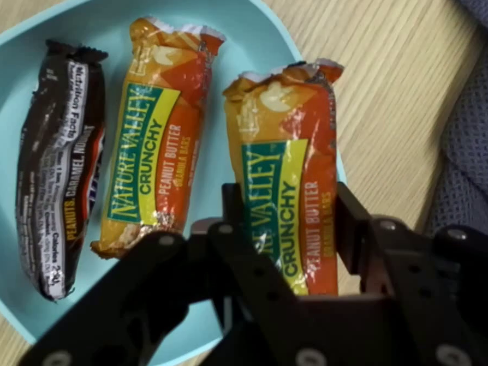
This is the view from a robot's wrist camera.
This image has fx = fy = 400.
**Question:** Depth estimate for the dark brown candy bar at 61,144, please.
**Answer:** 0.174 metres

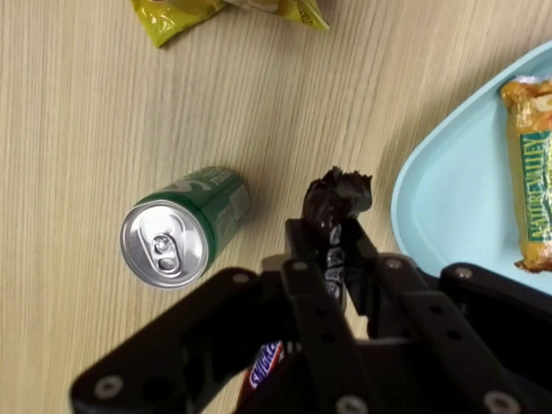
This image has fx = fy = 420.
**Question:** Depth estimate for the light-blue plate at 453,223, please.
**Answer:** 0.293 metres

